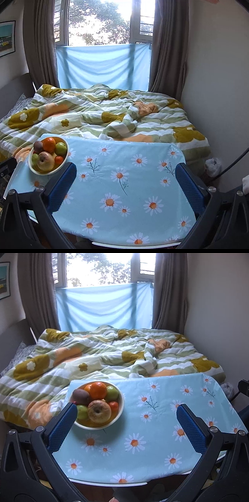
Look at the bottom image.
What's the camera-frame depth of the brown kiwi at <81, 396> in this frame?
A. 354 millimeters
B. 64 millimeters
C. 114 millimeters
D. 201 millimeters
A.

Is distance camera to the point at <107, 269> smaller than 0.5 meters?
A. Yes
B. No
B.

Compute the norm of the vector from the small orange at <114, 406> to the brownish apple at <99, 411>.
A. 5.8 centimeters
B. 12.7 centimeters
A.

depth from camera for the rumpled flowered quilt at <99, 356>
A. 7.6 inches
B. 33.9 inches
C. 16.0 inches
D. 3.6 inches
B.

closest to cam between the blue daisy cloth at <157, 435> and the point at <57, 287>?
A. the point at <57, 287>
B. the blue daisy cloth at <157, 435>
B.

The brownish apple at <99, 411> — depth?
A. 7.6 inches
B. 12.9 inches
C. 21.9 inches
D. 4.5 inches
B.

